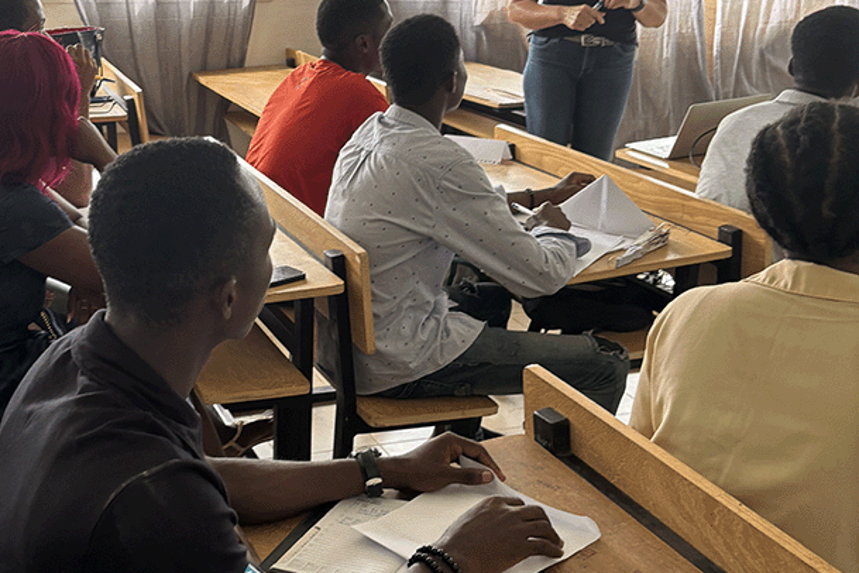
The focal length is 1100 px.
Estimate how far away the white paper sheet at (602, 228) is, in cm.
285.9
